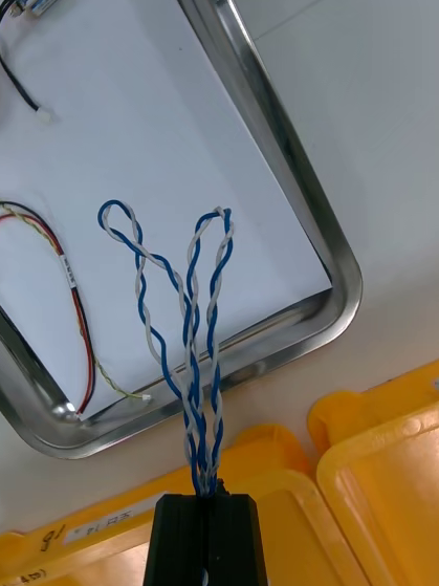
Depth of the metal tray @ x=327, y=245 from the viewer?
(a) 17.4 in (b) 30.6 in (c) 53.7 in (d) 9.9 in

d

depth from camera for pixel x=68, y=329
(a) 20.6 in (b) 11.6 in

b

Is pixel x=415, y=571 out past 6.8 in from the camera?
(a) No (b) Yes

b

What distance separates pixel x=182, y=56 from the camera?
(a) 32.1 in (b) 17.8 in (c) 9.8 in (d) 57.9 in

c

